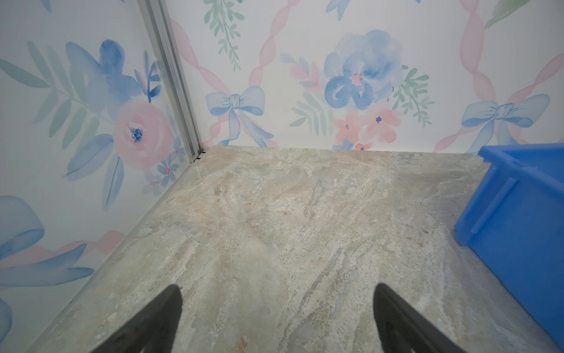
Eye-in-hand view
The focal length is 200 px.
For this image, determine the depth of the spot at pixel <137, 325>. 68 mm
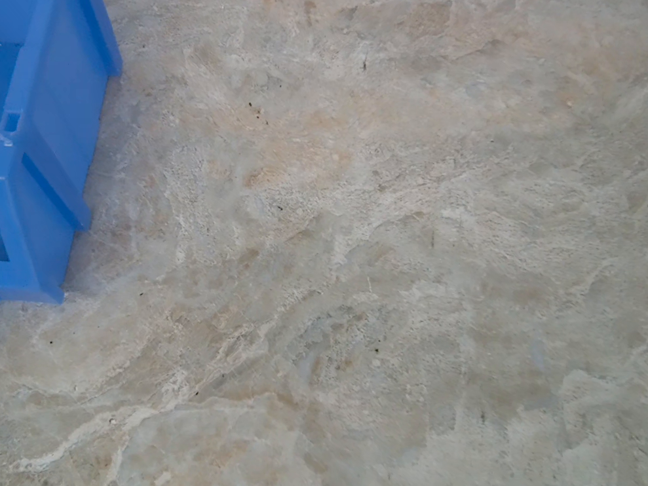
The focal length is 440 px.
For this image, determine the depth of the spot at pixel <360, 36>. 415 mm
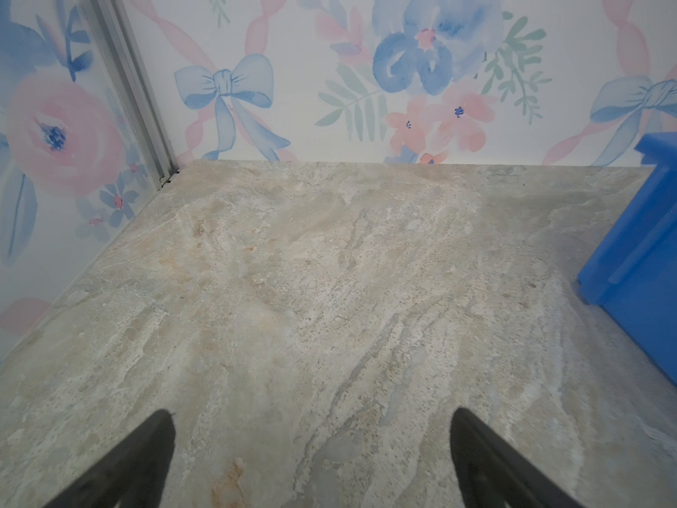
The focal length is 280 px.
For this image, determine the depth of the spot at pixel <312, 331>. 218 mm
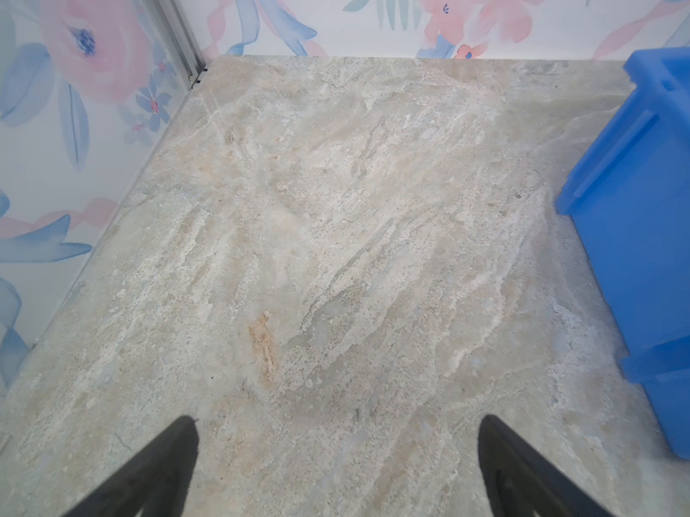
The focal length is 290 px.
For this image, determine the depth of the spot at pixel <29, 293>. 280 mm
